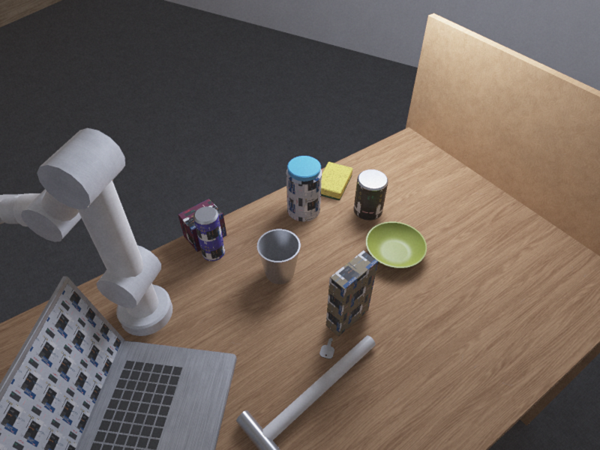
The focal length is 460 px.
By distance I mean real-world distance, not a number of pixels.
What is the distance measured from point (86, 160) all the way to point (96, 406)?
18.20 inches

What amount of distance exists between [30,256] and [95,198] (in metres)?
1.702

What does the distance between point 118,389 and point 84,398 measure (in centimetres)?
6.4

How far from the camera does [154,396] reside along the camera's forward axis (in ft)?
2.784

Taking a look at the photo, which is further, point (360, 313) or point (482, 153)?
point (482, 153)

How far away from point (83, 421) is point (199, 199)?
1.631 m

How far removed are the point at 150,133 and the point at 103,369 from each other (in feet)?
6.916

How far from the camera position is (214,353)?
0.907 metres

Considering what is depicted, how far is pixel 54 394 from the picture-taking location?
740 millimetres

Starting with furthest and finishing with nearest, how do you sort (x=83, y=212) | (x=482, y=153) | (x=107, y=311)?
(x=482, y=153) > (x=107, y=311) > (x=83, y=212)

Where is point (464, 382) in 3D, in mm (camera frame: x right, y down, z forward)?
(312, 299, 880)

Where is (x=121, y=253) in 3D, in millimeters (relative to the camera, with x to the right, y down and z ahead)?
(-304, 49, 793)

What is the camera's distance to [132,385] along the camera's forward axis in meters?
0.862

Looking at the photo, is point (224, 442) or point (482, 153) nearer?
point (224, 442)

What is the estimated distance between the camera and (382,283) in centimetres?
103.5

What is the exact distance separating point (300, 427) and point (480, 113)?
2.875ft

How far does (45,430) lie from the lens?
71.9 centimetres

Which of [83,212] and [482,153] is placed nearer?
[83,212]

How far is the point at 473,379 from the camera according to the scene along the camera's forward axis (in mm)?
885

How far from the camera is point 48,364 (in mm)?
730

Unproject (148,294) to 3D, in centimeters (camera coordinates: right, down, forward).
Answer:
(-29.5, 13.5, 90.5)

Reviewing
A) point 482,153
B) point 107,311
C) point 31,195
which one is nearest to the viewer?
point 31,195

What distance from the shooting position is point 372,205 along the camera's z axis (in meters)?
1.121
